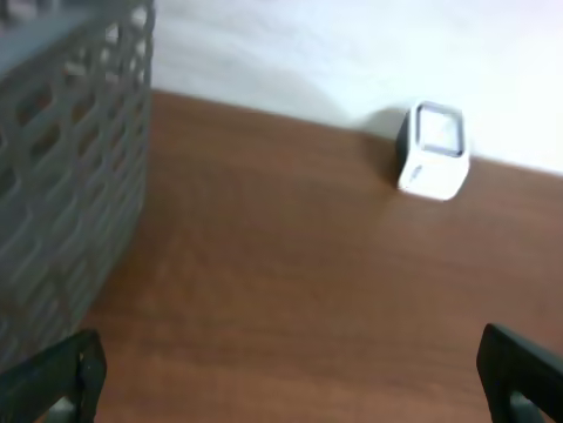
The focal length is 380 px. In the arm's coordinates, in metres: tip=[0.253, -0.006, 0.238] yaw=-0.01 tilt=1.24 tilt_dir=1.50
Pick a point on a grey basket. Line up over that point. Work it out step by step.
Grey basket: at (26, 221)
Spot straight below the gripper: below the image
Gap right in the image ≈ -0.121 m
Gap up in the image ≈ 0.084 m
Image right, in the arm's axes = (cos(yaw), sin(yaw)) = (cos(-0.01), sin(-0.01)) = (1.000, -0.010)
Image up, in the arm's axes = (-sin(yaw), cos(yaw)) = (0.010, 1.000)
Move = gap right × image right + gap up × image up = -0.121 × (1.000, -0.010) + 0.084 × (0.010, 1.000) = (-0.120, 0.085) m
New position = tip + move = (0.253, -0.006) + (-0.120, 0.085) = (0.133, 0.079) m
Length of the move = √((-0.120)² + 0.085²) = 0.147 m
Lined up already (within 0.02 m)? 0.147 ≥ 0.02, so no
